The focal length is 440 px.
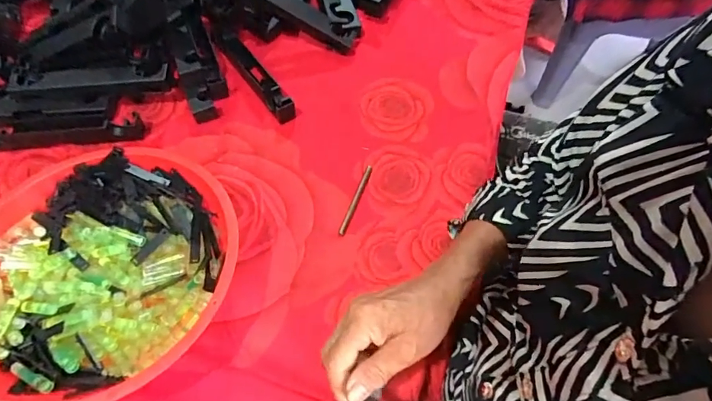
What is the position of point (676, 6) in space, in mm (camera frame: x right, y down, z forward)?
(647, -392, 878)

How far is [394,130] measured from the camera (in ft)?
1.866

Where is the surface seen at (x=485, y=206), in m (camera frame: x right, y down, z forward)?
(0.118, 0.006, 0.397)

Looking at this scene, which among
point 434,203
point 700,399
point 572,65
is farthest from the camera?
point 572,65

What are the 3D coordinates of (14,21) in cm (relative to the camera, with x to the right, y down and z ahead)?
(-53.2, -27.9, 67.9)

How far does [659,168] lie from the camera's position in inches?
9.64

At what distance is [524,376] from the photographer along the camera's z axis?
0.947 ft

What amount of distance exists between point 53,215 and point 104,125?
167mm

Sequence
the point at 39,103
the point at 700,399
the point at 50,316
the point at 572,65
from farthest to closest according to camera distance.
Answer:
the point at 572,65 > the point at 39,103 > the point at 50,316 > the point at 700,399

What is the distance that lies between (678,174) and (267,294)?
0.351 metres

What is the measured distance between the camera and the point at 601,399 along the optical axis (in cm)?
22.5

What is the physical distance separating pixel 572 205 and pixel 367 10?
0.498 metres

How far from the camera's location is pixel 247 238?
47.2cm

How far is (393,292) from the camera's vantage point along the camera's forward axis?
0.339m

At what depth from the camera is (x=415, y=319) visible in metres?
0.320

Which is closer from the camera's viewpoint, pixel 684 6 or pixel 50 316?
pixel 50 316

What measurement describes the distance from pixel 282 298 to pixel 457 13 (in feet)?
1.731

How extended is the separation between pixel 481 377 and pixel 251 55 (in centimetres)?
50.6

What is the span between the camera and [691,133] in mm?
231

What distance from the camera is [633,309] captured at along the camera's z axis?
0.719 feet

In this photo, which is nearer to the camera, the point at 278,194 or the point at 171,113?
the point at 278,194

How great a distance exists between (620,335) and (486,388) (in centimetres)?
15.3

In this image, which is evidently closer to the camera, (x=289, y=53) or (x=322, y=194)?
(x=322, y=194)
